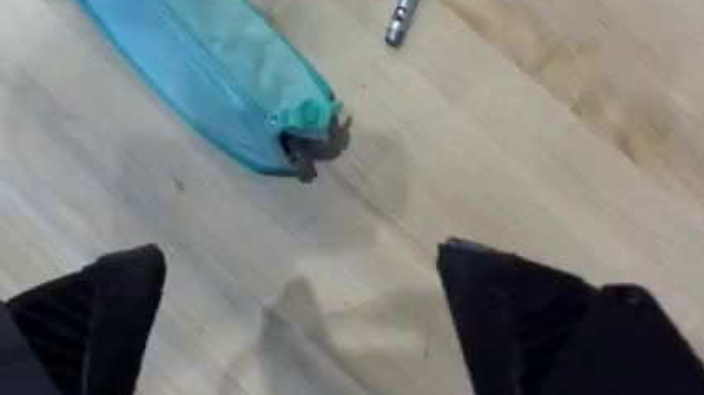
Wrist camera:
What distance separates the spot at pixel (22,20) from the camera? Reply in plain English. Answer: In camera coordinates, the spot at pixel (22,20) has a depth of 43.1 cm.
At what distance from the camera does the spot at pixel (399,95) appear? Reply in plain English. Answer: The spot at pixel (399,95) has a depth from the camera of 41.5 cm.
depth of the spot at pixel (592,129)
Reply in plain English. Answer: Measured from the camera, the spot at pixel (592,129) is 40.9 cm away.
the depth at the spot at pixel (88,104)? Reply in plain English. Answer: Judging by eye, the spot at pixel (88,104) is 42.3 cm from the camera.
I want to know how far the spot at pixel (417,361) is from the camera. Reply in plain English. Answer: Judging by eye, the spot at pixel (417,361) is 39.8 cm from the camera.
